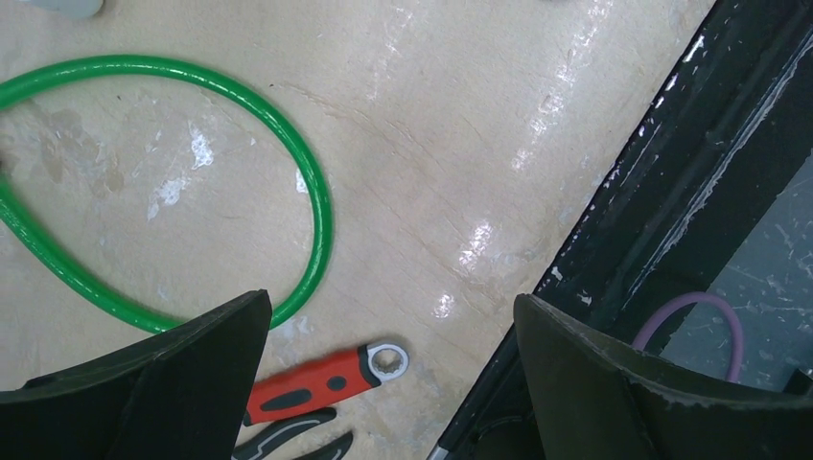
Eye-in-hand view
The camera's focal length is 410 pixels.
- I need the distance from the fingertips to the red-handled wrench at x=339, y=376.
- 17.4 centimeters
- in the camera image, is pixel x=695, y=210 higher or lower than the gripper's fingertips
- higher
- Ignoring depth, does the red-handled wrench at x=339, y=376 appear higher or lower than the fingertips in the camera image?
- lower
